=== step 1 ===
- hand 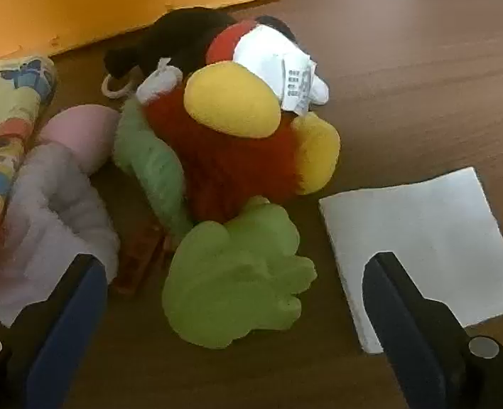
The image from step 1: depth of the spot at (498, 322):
16.0 centimetres
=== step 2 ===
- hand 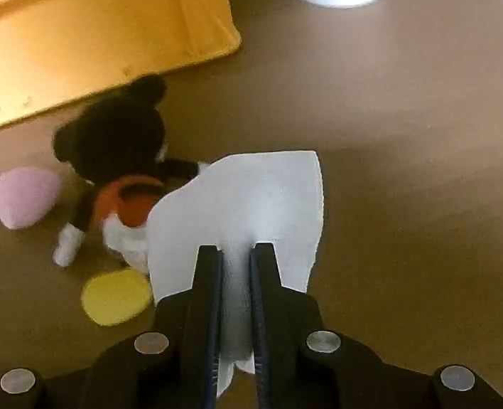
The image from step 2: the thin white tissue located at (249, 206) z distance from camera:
13.7 centimetres
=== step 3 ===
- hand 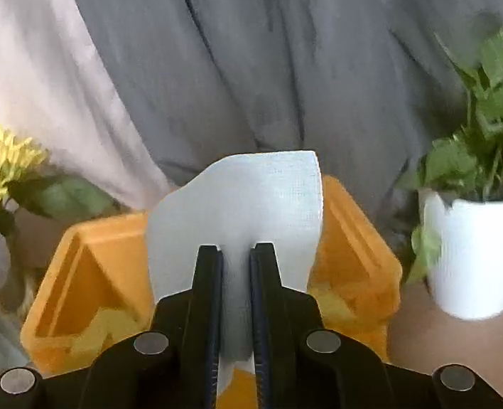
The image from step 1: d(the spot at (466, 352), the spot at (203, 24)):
20.3 centimetres
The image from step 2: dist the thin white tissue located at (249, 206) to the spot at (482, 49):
30.7 centimetres
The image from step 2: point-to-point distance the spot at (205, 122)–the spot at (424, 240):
17.1 centimetres
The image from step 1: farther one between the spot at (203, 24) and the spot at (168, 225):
the spot at (203, 24)
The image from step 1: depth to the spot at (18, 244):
14.2 centimetres
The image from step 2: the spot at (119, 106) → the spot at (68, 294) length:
11.6 centimetres
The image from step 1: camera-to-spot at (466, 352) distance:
7.2 centimetres
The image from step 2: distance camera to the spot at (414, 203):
24.2 centimetres
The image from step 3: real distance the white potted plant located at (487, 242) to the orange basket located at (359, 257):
12.4 centimetres
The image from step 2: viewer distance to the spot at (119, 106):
25.2 centimetres
